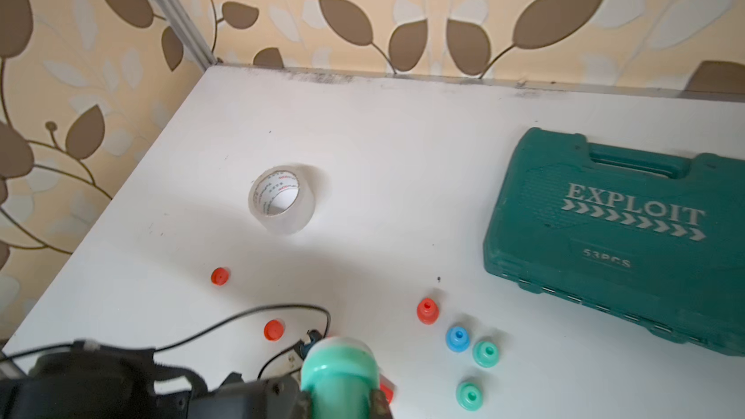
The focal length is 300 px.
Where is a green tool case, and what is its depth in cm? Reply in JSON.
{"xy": [622, 239], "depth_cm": 31.0}
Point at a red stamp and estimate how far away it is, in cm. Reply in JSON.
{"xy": [426, 312], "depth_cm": 35.6}
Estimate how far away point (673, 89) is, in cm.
43.6
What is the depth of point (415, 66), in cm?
56.5
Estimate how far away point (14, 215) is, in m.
0.56
